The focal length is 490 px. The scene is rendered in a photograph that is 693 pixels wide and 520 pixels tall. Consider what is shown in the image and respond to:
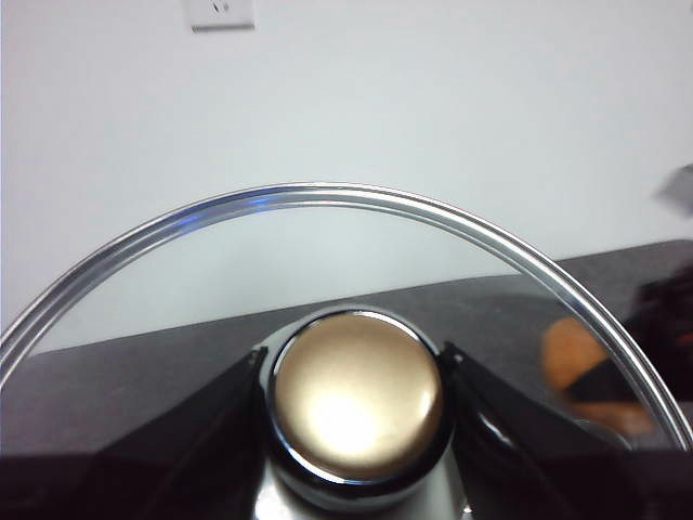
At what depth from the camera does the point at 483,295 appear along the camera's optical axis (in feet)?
3.047

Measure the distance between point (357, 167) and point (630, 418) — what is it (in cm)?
67.2

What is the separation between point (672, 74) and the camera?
938 mm

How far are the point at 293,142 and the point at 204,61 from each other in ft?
0.571

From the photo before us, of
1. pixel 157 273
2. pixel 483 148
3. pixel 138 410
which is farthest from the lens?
pixel 483 148

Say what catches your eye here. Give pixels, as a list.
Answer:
- potato [574, 359]
- lid [326, 197]

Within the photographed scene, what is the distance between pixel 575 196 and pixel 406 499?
101.4 centimetres

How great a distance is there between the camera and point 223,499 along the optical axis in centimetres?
9.2

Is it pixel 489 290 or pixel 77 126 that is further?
pixel 489 290

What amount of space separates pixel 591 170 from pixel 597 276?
0.696 feet

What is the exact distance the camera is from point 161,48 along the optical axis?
0.690m

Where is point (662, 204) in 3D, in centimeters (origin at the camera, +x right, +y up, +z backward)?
(67.3, 12.4, -108.3)

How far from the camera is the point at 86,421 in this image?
0.669 metres

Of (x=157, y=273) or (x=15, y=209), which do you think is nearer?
(x=15, y=209)

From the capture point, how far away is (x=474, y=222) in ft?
0.830

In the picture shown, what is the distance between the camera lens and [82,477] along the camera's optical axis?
54mm

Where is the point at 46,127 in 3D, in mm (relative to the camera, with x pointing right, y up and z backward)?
(-430, 186, -689)

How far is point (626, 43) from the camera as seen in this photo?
0.882 meters
